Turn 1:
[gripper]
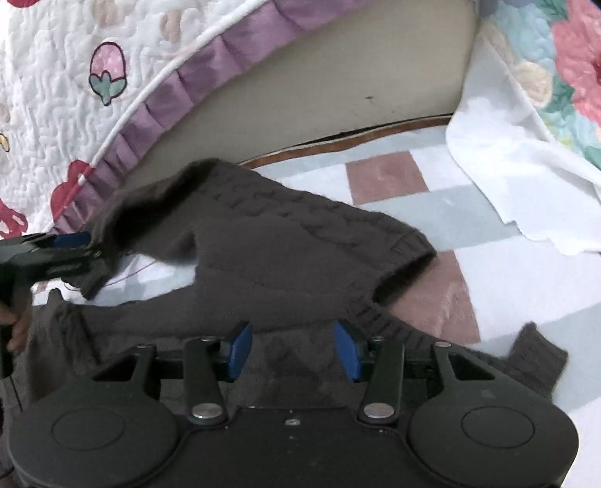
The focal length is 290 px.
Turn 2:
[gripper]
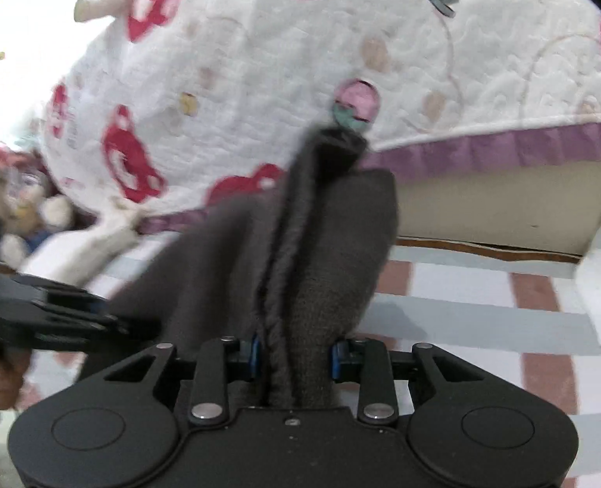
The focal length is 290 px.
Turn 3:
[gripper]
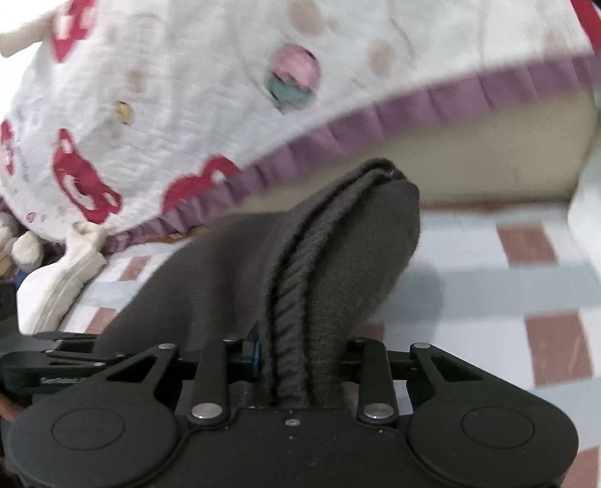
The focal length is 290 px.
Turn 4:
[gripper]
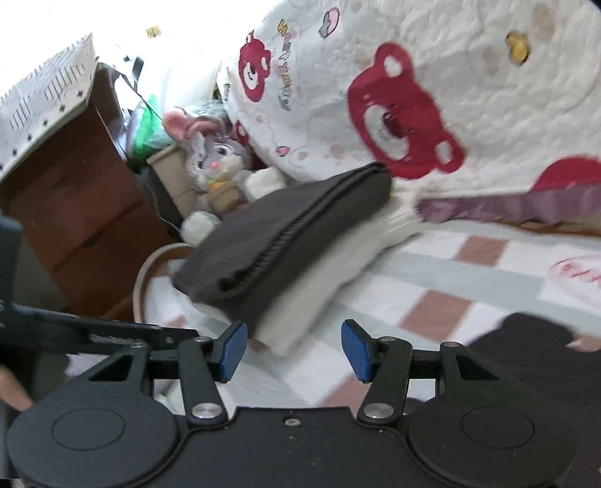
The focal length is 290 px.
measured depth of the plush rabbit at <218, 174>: 76.7 centimeters
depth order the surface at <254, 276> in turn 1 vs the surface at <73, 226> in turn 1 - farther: the surface at <73, 226> in turn 1
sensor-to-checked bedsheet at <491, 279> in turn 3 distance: 25.1 centimeters
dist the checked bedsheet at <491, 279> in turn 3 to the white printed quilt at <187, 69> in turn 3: 44.0 centimeters
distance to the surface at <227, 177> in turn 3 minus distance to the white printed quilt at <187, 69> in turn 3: 10.2 centimeters
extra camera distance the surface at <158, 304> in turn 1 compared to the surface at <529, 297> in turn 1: 7.2 centimeters
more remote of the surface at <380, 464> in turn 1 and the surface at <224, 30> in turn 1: the surface at <224, 30> in turn 1
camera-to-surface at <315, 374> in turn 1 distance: 15.7 centimeters
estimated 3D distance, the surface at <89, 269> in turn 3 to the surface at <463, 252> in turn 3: 67.3 centimeters
